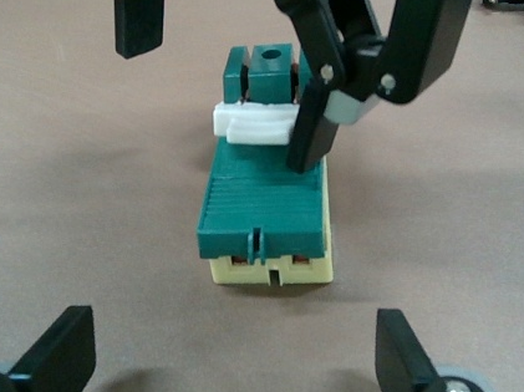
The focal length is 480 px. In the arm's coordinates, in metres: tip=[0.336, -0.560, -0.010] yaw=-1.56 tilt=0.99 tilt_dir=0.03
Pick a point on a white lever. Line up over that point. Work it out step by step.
White lever: pixel (255, 122)
Where the gripper would land: (235, 335)
Gap right in the image ≈ 0.010 m
Gap up in the image ≈ 0.060 m
Image right, in the arm's axes = (cos(yaw), sin(yaw)) = (cos(-1.56), sin(-1.56)) = (0.011, -1.000)
Image up, in the arm's axes = (-sin(yaw), cos(yaw)) = (1.000, 0.011)
Move = gap right · image right + gap up · image up = 0.010 · (0.011, -1.000) + 0.060 · (1.000, 0.011) = (0.060, -0.009) m
New position = tip + move = (0.336, -0.560) + (0.060, -0.009) = (0.396, -0.569) m
Length of the move = √(0.060² + (-0.009)²) = 0.061 m
Already lined up (within 0.02 m)? 0.061 ≥ 0.02, so no
